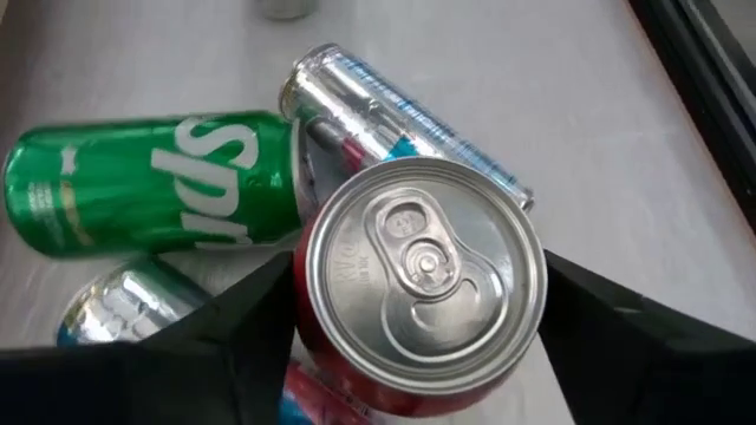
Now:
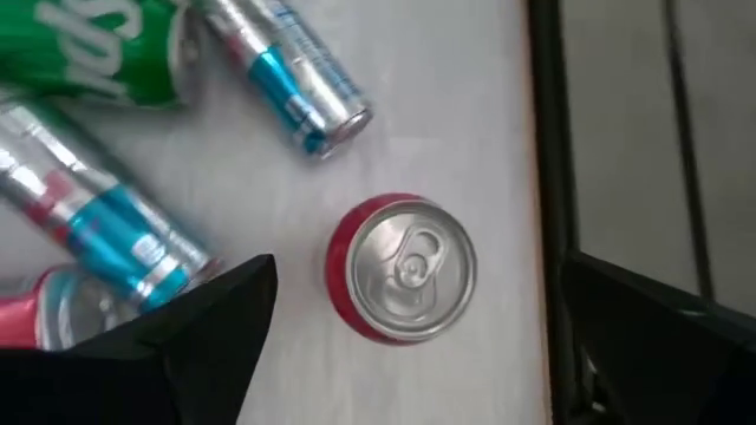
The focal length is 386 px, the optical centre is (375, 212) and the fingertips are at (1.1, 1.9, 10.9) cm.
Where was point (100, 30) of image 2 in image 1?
[216, 165]
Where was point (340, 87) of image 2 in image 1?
[495, 175]
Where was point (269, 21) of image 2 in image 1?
[391, 114]
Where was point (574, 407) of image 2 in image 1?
out of view
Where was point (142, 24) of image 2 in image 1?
[257, 149]
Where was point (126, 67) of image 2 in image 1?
[244, 202]
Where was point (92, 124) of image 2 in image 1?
[202, 278]
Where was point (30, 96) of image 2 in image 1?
[141, 261]
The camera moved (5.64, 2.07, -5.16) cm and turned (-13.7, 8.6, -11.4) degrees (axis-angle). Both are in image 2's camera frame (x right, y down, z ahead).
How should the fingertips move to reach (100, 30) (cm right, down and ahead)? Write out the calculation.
In image 1: (216, 165)
Lens distortion: small
Without the rotation = (216, 165) rotated by (13.7, -8.6, 11.4) degrees = (153, 16)
Shift in x = 153 - 100 = 53 px
Pixels from centre = 153 - 375 = -222 px
Depth = (focal length * move right - pixels from centre * move ahead) / shift = (386 * 5.64 - (-222) * (-5.16)) / 53 = (2177.04 - 1145.52) / 53 = 1031.52 / 53 = 19.5 cm
Right of the camera: about -14.1 cm
Down from the camera: about -9.3 cm
From the fingertips = (right, down, depth) - fingertips = (-14.1, -9.3, 19.5) - (1.1, 1.9, 10.9) = (-15.2, -11.2, 8.6) cm
Between the fingers? no
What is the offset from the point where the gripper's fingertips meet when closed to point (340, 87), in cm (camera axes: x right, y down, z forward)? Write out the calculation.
In image 1: (495, 175)
Lens distortion: small
Without the rotation = (495, 175) rotated by (13.7, -8.6, 11.4) degrees = (452, 101)
Shift in x = 452 - 340 = 112 px
Pixels from centre = 452 - 375 = 77 px
Depth = (focal length * move right - pixels from centre * move ahead) / shift = (386 * 5.64 - 77 * (-5.16)) / 112 = (2177.04 - (-397.32)) / 112 = 2574.36 / 112 = 23.0 cm
Right of the camera = (x - centre x) * depth / focal length = (340 - 375) * 23.0 / 386 = -2.1 cm
Down from the camera = (y - centre y) * depth / focal length = (87 - 212) * 23.0 / 386 = -7.4 cm
From the fingertips = (right, down, depth) - fingertips = (-2.1, -7.4, 23.0) - (1.1, 1.9, 10.9) = (-3.2, -9.3, 12.1) cm
Between the fingers? no
